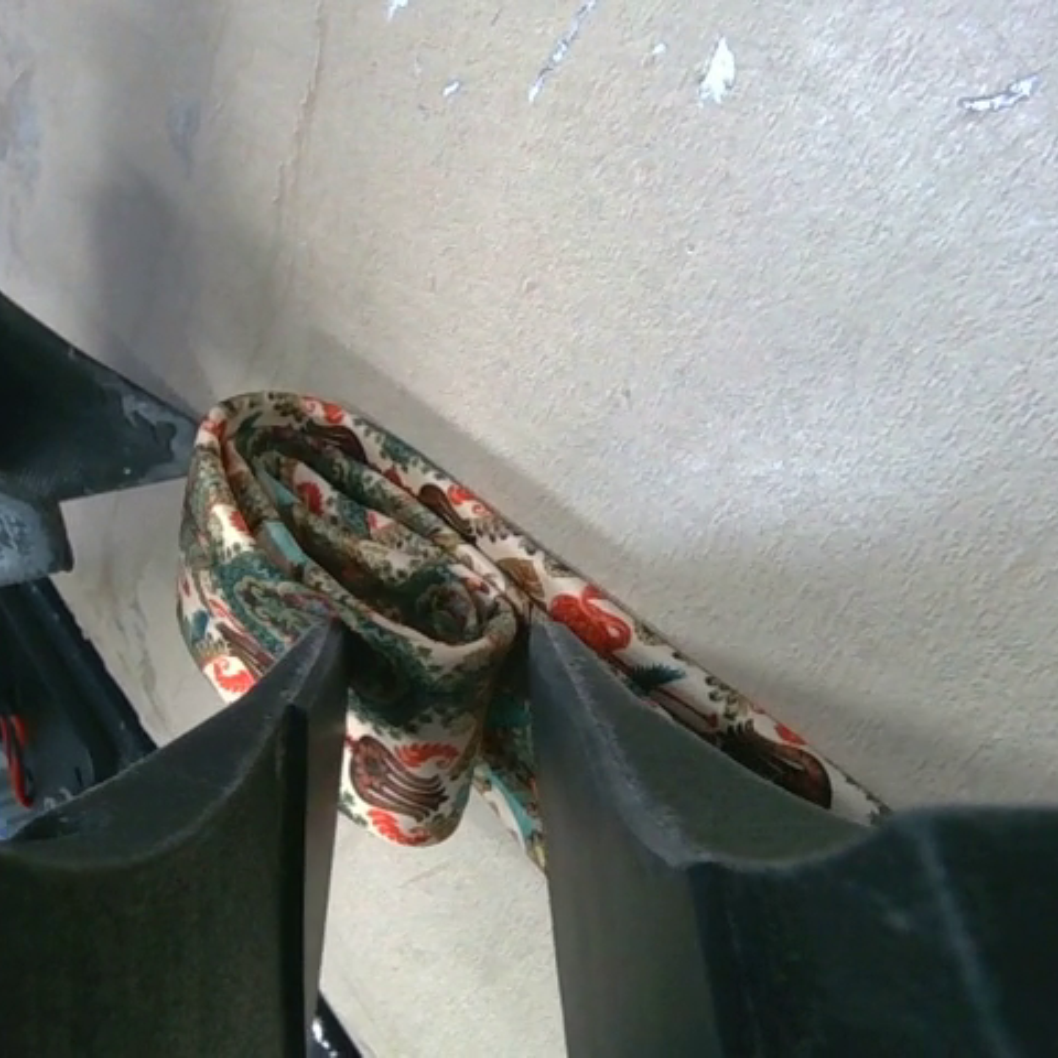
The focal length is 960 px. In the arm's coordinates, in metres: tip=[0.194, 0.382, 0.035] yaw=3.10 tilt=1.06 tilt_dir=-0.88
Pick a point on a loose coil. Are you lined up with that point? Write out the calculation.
Loose coil: pixel (369, 519)
Spot straight below the gripper: (437, 642)
Gap right in the image: about -0.030 m
Gap up in the image: about 0.015 m
Image right, in the arm's axes = (cos(yaw), sin(yaw)) = (cos(3.10), sin(3.10)) = (-0.999, 0.042)
Image up, in the arm's axes = (-sin(yaw), cos(yaw)) = (-0.042, -0.999)
Move = gap right * image right + gap up * image up = -0.030 * (-0.999, 0.042) + 0.015 * (-0.042, -0.999) = (0.029, -0.016) m
New position = tip + move = (0.194, 0.382) + (0.029, -0.016) = (0.223, 0.366) m
Distance to move = sqrt(0.029^2 + (-0.016)^2) = 0.033 m
Lined up (within 0.02 m)? 0.033 >= 0.02, so no
